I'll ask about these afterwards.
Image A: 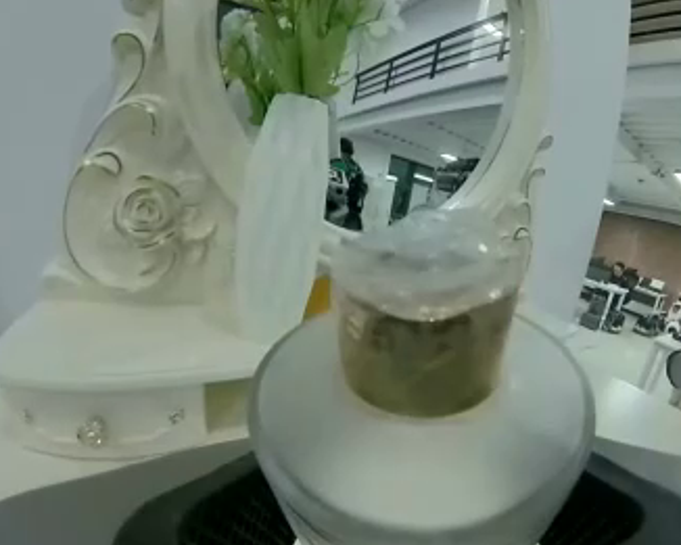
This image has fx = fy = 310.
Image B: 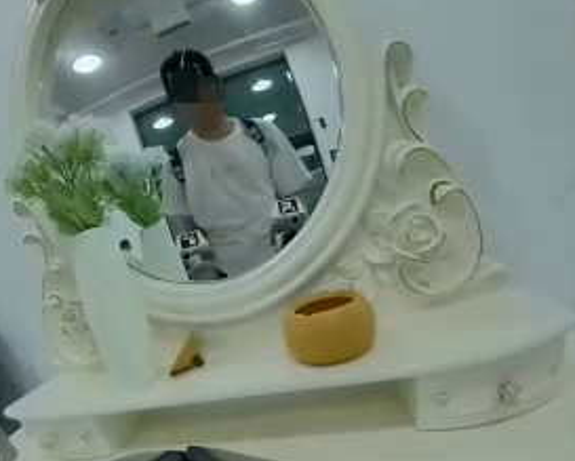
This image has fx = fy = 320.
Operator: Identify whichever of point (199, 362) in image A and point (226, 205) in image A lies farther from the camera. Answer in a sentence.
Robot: That's point (226, 205) in image A.
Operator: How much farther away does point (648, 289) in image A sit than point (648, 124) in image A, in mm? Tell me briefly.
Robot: 1683 millimetres.
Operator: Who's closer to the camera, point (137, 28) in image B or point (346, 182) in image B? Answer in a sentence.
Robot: The nearer one is point (346, 182) in image B.
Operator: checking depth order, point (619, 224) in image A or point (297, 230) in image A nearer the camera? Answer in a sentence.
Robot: Point (297, 230) in image A is closest.
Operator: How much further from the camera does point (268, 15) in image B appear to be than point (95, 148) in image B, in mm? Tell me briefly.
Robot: Around 98 millimetres deeper.
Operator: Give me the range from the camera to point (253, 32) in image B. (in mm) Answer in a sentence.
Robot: The camera is 445 millimetres from point (253, 32) in image B.
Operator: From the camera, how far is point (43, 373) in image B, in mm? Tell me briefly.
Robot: 515 millimetres.
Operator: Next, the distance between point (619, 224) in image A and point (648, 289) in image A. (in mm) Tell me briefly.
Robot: Approximately 1318 millimetres.
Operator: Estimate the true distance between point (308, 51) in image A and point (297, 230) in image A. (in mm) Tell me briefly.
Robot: Around 142 millimetres.
